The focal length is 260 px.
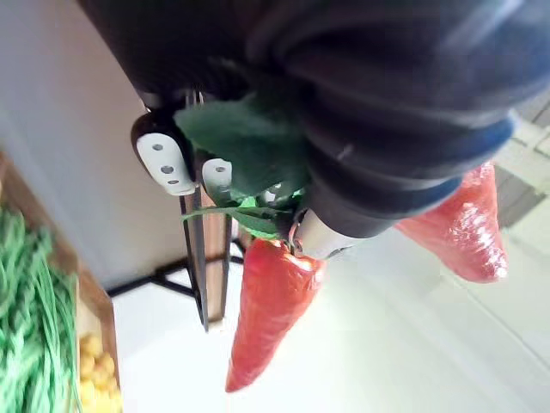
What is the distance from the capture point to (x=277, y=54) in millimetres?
58

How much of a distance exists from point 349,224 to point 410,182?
0.027 meters

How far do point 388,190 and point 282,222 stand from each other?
7.1 centimetres

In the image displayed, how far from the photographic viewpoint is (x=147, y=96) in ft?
0.246

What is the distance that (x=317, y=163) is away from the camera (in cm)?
7.3

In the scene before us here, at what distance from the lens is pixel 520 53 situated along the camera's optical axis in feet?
0.142

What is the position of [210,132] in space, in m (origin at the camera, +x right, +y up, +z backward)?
(-0.022, 0.026, -0.081)

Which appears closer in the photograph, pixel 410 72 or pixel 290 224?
pixel 410 72

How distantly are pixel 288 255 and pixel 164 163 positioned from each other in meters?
0.139

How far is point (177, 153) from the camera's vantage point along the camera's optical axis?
0.093 metres

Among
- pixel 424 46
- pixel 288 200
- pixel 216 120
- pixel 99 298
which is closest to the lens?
pixel 424 46

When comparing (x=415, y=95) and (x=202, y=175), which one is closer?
(x=415, y=95)

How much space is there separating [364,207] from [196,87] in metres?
0.056

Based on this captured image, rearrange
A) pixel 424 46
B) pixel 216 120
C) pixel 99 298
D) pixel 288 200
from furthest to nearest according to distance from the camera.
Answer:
pixel 99 298 > pixel 288 200 > pixel 216 120 > pixel 424 46

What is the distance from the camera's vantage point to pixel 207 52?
0.060 m

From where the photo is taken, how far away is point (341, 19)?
0.153ft

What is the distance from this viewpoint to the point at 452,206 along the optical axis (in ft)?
0.576

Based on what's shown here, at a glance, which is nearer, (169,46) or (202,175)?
(169,46)

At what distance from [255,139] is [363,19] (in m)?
0.043

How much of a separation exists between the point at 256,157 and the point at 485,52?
0.198 feet

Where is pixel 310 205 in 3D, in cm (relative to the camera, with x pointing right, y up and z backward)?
(1.1, 0.4, -9.7)

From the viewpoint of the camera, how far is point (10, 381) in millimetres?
343

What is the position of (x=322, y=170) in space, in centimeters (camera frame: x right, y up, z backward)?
(1.1, 1.2, -7.2)
